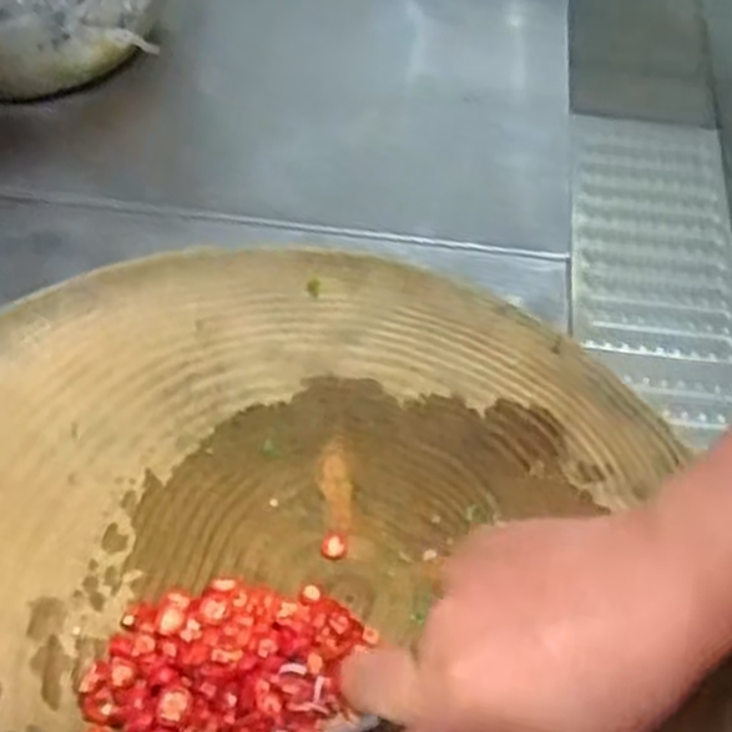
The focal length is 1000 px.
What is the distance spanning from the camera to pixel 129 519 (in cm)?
47.0

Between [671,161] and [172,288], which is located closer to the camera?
[172,288]

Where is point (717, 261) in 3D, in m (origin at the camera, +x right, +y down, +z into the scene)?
(0.617, -0.184, 1.737)

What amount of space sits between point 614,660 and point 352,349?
24.7 cm

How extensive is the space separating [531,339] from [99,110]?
0.43 m

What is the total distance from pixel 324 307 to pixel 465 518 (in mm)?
138

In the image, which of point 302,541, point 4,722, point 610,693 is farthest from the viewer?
point 302,541

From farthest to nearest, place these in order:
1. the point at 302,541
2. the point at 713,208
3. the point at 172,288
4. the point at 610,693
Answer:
the point at 713,208
the point at 172,288
the point at 302,541
the point at 610,693

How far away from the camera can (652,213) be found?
5.912ft

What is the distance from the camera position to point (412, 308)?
54.0 cm

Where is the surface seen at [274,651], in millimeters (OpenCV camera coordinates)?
(-38, 120, 423)

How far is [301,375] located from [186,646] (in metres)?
0.15

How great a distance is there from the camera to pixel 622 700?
31.6 centimetres

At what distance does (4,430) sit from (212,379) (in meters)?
0.10

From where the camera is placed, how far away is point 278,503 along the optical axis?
1.563 feet

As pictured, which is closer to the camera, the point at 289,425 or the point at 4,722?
the point at 4,722

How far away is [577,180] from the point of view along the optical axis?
74.91 inches

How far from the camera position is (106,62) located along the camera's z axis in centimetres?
74.2

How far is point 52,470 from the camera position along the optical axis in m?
0.48

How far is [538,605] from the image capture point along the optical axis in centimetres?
32.9

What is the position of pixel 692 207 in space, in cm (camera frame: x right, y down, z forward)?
(60.1, -29.2, 181.9)

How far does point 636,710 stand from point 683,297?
4.820 feet
